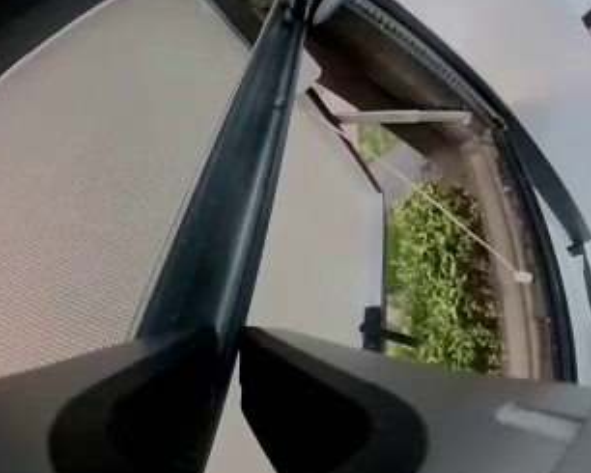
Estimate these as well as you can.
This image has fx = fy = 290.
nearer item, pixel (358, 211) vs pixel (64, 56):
Pixel (64, 56)
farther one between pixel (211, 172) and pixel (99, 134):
Pixel (99, 134)
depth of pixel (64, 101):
20.5 centimetres
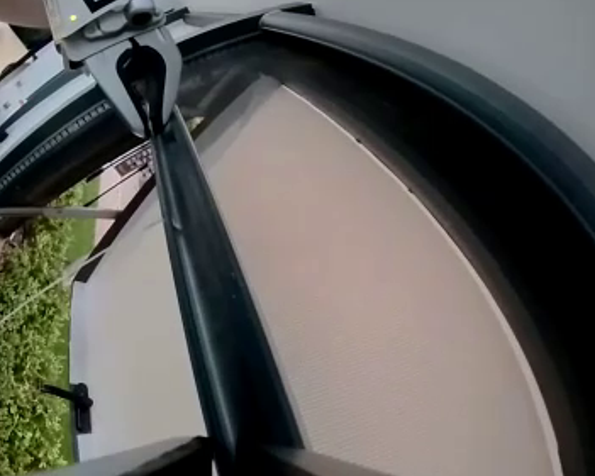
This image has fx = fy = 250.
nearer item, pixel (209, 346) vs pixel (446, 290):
Pixel (209, 346)
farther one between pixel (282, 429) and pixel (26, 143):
Pixel (26, 143)
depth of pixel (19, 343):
214.6 centimetres
